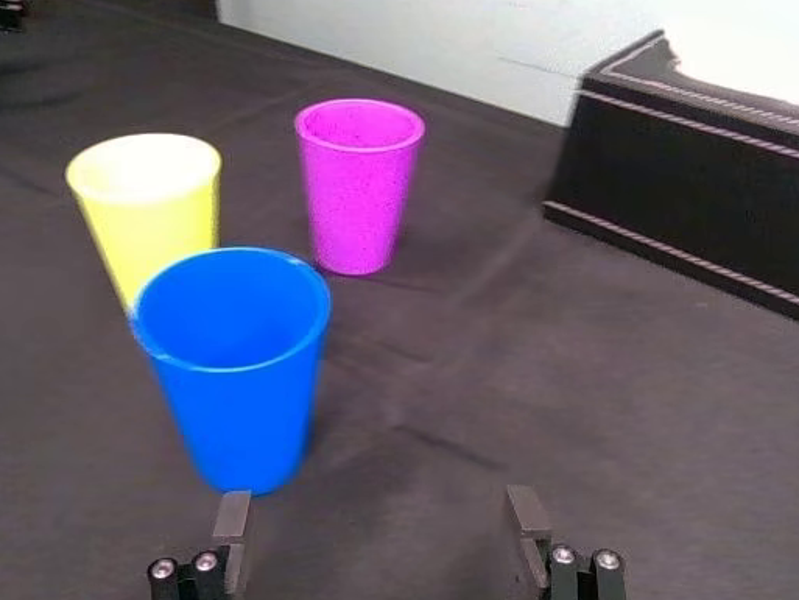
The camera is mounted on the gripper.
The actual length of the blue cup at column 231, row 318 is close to 8.7 cm.
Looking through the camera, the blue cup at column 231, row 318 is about 24.0 cm away.
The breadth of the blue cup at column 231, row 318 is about 5.7 cm.
